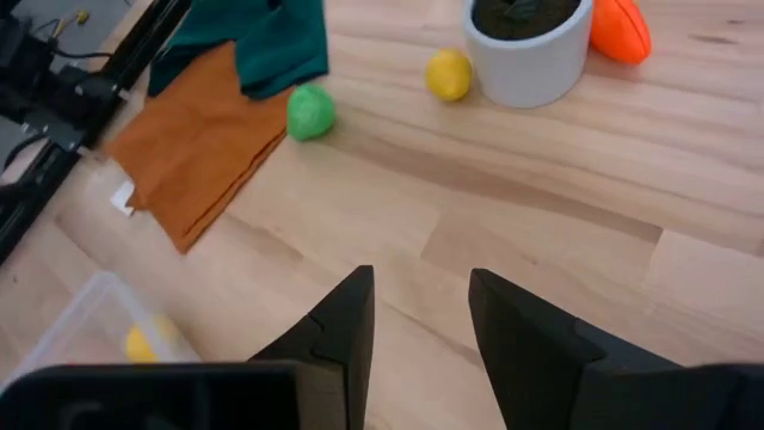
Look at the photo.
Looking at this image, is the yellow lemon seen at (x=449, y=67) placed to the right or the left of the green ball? right
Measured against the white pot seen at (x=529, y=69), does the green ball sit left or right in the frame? left
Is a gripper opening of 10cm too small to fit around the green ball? no
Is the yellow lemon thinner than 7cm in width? yes
